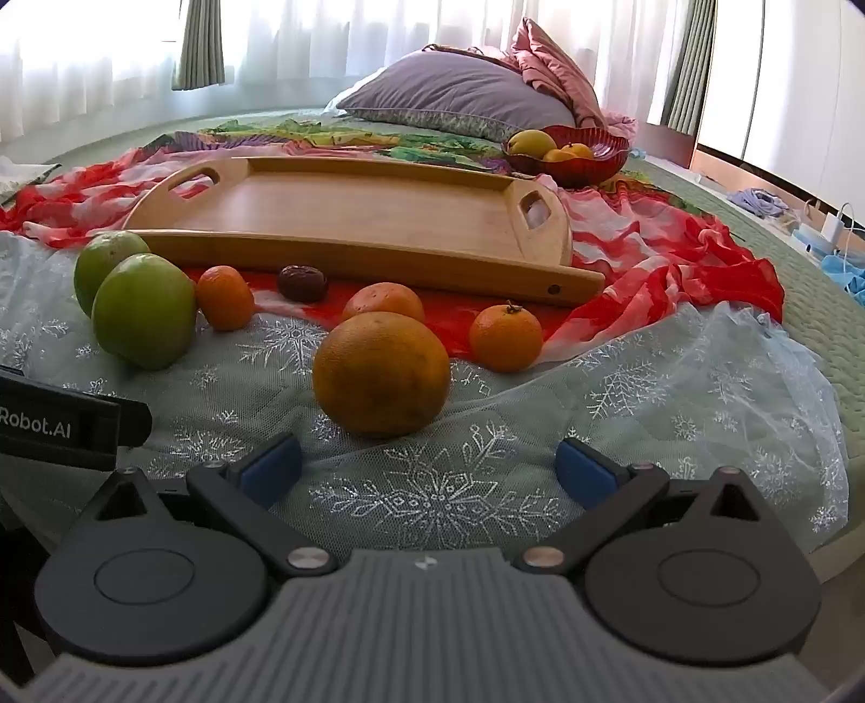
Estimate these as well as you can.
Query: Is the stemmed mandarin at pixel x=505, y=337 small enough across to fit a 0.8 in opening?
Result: Nope.
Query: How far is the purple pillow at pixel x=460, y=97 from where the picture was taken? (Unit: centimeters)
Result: The purple pillow at pixel x=460, y=97 sits about 90.7 cm away.
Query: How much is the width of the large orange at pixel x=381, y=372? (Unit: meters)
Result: Maybe 0.050 m.
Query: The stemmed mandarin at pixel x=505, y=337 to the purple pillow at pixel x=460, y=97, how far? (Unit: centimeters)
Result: ~96.3 cm
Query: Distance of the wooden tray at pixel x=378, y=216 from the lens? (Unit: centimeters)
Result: 32.8 cm or so.
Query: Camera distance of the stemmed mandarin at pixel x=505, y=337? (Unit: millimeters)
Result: Looks like 186 mm.
